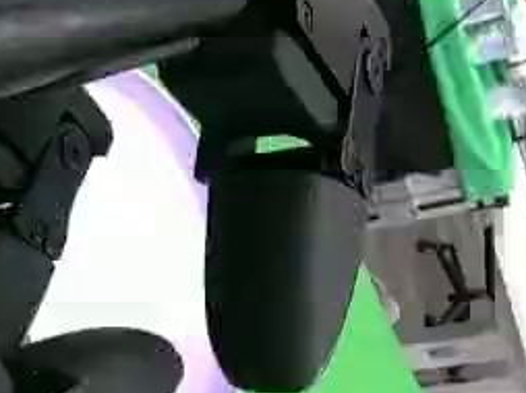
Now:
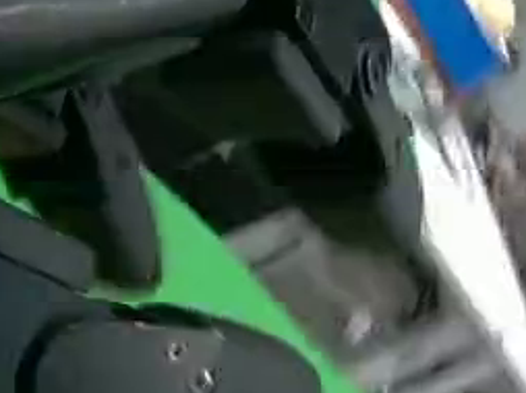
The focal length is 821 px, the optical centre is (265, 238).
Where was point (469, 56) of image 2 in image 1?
out of view
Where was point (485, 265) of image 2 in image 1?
out of view
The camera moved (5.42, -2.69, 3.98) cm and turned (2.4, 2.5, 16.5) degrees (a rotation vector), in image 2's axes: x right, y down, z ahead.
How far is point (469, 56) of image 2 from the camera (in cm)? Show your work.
In image 1: out of view, so can't triangulate
Depth by eye: about 119.1 cm
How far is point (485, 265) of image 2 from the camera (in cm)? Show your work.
In image 1: out of view, so can't triangulate
Depth by eye: about 153.6 cm
